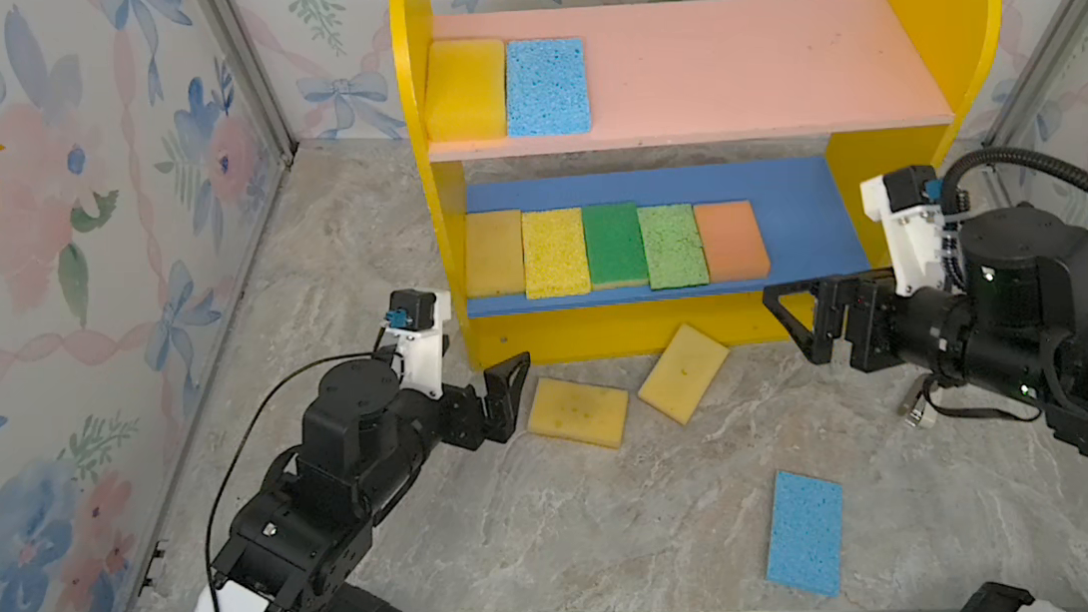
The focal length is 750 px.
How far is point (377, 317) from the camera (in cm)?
102.5
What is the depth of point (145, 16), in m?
0.906
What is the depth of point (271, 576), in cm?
50.7
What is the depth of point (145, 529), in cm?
89.5
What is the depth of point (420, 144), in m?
0.648
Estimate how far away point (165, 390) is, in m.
0.940
